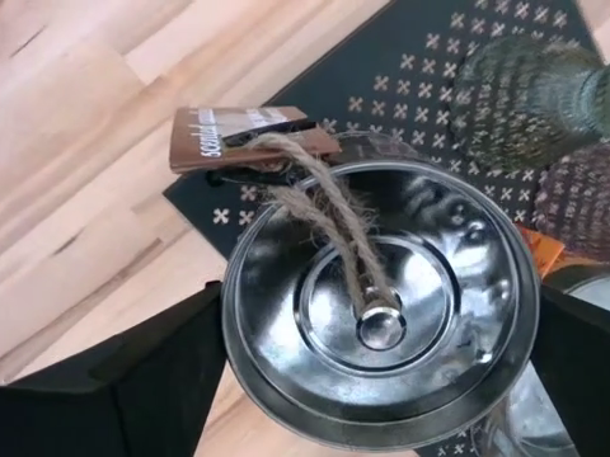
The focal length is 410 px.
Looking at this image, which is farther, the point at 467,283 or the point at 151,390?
the point at 467,283

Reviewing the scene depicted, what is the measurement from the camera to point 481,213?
0.289ft

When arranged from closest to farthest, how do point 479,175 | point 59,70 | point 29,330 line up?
point 479,175 < point 59,70 < point 29,330

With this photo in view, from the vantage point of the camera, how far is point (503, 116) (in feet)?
0.595

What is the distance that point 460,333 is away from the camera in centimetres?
9.9

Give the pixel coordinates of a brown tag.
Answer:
[238, 133]

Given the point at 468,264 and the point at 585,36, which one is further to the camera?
the point at 585,36

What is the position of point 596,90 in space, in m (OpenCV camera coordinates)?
(0.104, -0.049, 0.136)

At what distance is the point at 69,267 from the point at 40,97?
12.0cm

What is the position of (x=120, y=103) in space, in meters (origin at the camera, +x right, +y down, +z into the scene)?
(-0.128, -0.088, 0.300)

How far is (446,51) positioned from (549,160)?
0.073 meters

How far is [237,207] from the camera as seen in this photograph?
0.191 m

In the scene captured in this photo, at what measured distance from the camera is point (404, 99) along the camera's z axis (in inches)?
7.61

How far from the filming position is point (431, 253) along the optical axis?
0.095 m

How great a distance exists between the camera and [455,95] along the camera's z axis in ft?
0.636

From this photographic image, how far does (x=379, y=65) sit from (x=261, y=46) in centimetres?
14.9

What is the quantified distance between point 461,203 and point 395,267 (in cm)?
2.1

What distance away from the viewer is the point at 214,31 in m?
0.300
